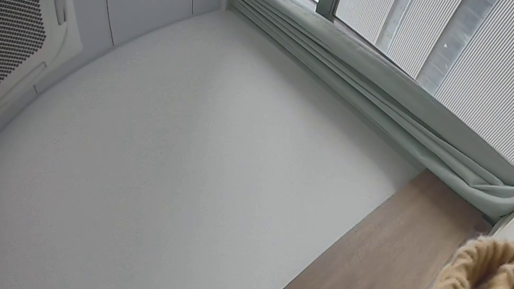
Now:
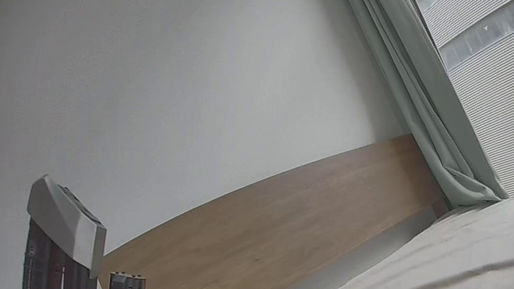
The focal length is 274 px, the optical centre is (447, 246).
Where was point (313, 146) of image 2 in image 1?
[340, 218]
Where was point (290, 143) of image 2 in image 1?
[318, 224]
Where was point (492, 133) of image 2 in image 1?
[501, 134]
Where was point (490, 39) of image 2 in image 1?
[454, 53]
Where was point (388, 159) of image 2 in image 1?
[415, 201]
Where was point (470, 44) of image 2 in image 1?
[438, 66]
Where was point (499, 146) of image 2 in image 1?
out of view
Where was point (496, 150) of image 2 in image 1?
[513, 149]
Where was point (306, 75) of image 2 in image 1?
[306, 156]
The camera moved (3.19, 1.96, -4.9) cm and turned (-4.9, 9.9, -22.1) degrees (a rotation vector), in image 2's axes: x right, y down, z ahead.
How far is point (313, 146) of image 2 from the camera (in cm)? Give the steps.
In image 1: (340, 218)
Lens distortion: too large to triangulate
Estimated depth ~ 104.7 cm
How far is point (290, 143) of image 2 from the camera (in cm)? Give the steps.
In image 1: (318, 224)
Lens distortion: too large to triangulate
Estimated depth ~ 97.7 cm
